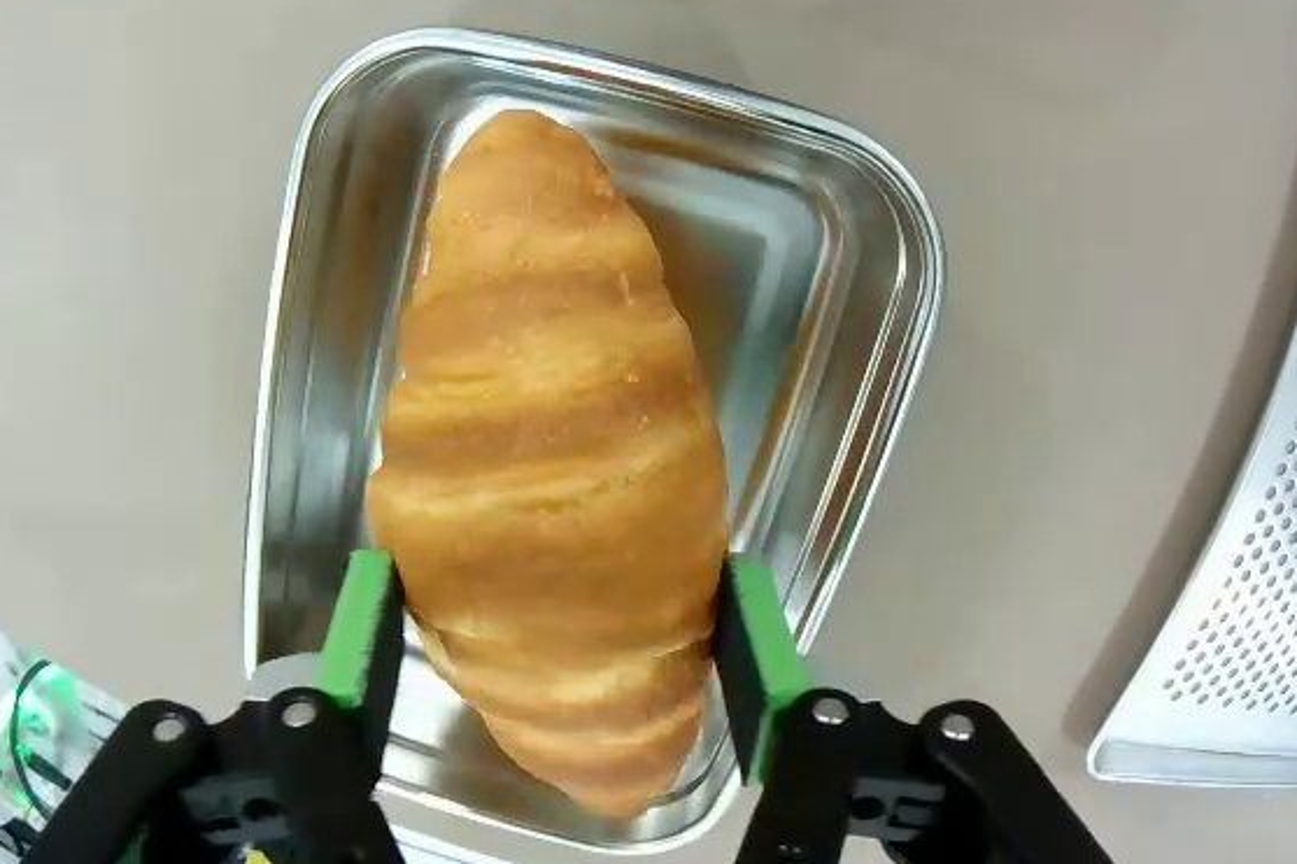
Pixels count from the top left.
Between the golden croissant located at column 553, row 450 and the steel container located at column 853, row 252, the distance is 112 mm.
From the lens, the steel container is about 198 mm away.
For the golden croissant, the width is 53 mm.
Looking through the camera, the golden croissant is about 118 mm away.
